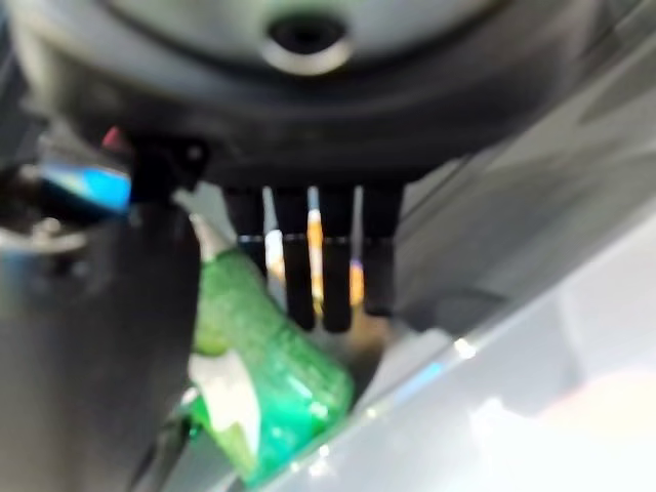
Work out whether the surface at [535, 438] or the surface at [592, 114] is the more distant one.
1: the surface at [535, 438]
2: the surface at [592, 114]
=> 2
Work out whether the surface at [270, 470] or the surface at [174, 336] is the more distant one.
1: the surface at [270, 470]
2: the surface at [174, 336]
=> 1
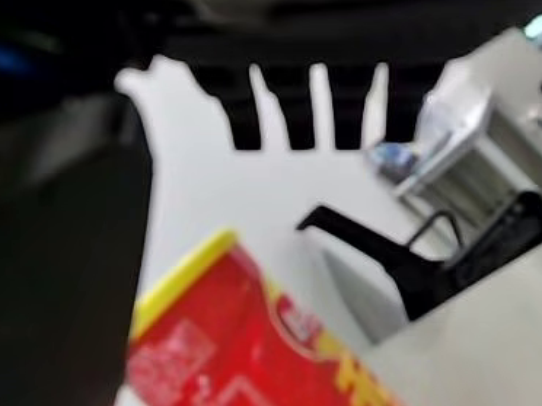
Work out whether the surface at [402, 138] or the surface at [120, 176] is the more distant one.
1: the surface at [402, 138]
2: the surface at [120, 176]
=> 1
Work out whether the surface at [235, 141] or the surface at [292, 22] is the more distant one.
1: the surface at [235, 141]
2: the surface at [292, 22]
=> 1
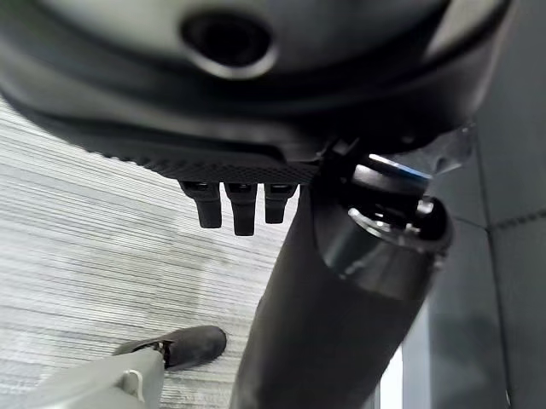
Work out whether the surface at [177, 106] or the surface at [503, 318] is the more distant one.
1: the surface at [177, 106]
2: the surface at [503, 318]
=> 2
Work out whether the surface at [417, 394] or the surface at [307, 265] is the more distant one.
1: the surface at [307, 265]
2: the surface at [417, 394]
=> 2
